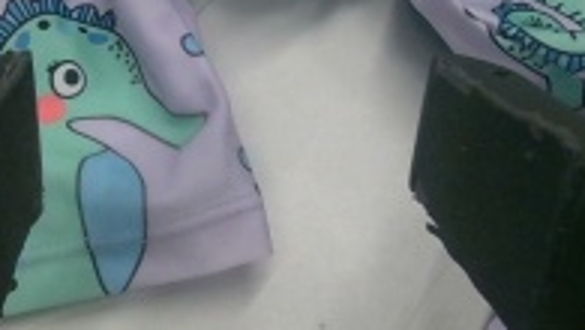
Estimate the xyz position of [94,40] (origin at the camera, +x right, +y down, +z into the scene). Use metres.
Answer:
(-0.051, -0.032, 0.161)

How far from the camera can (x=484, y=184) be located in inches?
4.14

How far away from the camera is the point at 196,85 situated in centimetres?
15.4

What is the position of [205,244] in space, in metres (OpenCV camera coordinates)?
(-0.020, 0.018, 0.146)

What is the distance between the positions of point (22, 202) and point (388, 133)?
0.353ft

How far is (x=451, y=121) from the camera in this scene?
11.3 cm

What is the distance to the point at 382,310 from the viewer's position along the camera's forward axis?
16.2 cm

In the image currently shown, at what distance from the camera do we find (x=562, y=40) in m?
0.174

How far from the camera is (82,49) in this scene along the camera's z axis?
0.524 feet

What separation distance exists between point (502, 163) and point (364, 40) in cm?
9.6

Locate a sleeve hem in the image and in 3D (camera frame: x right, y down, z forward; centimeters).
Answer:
(148, 238), at (-3.2, 1.6, 14.0)

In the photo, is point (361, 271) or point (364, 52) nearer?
point (361, 271)

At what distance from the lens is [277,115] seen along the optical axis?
17.4cm

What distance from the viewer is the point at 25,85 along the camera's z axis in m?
0.098

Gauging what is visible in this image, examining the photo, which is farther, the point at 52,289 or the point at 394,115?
the point at 394,115

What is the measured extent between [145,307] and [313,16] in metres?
0.094

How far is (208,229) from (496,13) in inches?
3.79

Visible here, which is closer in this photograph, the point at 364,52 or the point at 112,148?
the point at 112,148
